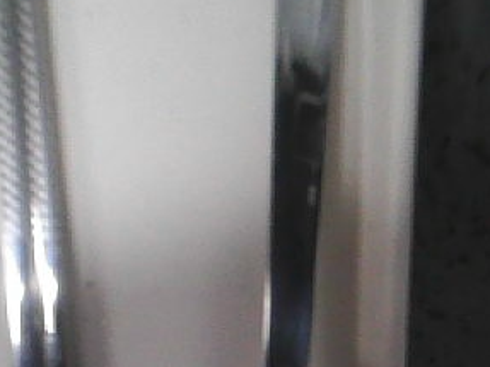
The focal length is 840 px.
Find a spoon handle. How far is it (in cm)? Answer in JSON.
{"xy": [301, 198], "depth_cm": 13.0}
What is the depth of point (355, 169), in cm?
12.6
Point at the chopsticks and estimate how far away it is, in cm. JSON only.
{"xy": [36, 233], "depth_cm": 13.2}
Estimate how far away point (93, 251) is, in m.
0.134
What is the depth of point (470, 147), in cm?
13.0
